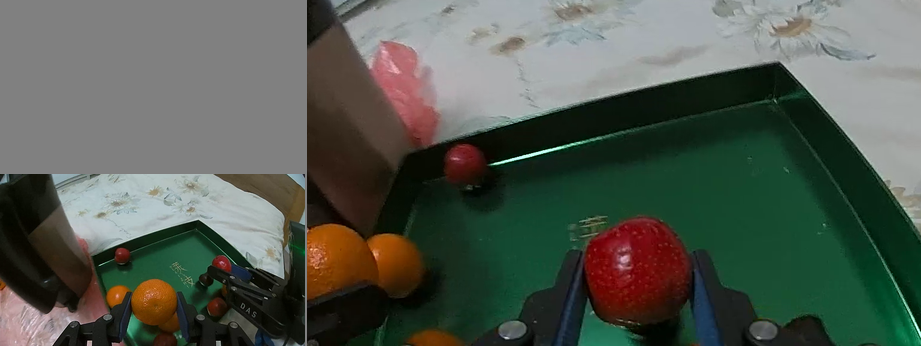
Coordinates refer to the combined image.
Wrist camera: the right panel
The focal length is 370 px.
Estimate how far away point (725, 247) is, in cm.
18.3
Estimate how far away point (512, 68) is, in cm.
37.1
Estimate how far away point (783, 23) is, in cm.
33.3
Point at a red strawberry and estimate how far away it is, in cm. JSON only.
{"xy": [637, 277], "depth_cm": 10.0}
